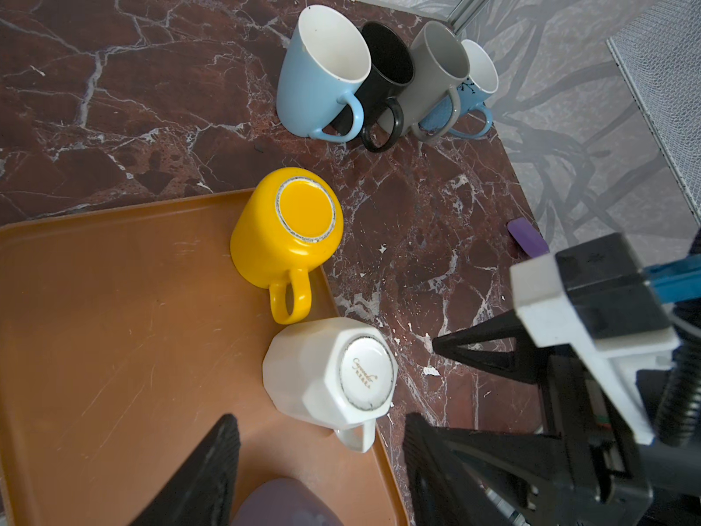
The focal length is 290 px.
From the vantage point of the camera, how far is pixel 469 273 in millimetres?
480

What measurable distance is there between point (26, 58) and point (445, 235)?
0.51 metres

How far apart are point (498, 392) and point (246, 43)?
55.9 centimetres

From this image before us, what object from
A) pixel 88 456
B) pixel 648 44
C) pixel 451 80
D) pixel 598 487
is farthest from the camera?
pixel 648 44

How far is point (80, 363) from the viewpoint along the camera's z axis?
0.668ft

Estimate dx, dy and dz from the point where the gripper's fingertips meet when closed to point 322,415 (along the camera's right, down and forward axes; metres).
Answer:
(-0.010, 0.049, 0.112)

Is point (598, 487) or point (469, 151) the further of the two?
point (469, 151)

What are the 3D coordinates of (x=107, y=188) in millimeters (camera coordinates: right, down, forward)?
(-218, -62, 243)

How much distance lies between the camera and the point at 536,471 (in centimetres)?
15.6

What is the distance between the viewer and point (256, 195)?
8.59 inches

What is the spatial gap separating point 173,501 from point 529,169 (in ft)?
2.61

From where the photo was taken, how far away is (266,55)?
373mm

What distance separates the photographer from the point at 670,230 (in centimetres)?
55.8

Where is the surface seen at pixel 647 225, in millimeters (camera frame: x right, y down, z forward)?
(521, -62, 576)

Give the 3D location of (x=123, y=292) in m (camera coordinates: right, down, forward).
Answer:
(-0.190, 0.023, 0.229)

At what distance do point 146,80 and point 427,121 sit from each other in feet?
1.29

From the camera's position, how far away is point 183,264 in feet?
0.85

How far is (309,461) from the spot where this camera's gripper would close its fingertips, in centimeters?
22.5

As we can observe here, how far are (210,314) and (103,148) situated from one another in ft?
0.57

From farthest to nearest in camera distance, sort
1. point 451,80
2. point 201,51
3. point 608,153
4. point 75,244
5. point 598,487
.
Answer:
point 608,153, point 451,80, point 201,51, point 75,244, point 598,487

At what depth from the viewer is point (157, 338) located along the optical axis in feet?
0.77

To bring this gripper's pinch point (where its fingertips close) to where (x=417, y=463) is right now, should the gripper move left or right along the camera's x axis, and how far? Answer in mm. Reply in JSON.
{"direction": "right", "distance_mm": 28}

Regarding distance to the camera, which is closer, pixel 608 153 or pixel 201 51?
pixel 201 51

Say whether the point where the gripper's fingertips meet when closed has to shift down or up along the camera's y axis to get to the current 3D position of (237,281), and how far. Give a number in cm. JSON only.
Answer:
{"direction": "up", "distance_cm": 3.4}

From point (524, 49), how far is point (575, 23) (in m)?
0.08

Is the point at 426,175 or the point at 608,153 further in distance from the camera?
the point at 608,153

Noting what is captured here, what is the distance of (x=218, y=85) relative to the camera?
0.33 m
